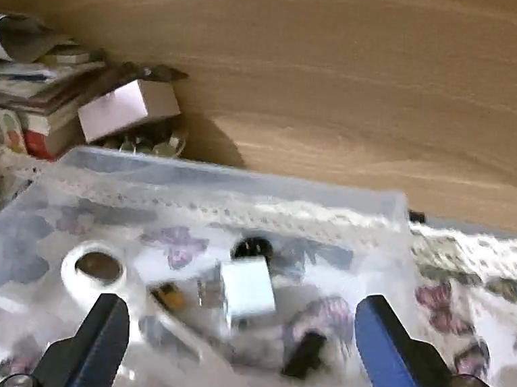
Operator: Splitting the image down the middle, would the right piece hold more or less of the box seen at 140,101 than the left piece?
(A) less (B) more
Robot: A
Operator: If this picture were projected onto a translucent screen, which side would the box seen at 140,101 be on for someone watching from behind it: left or right?
(A) right (B) left
Robot: A
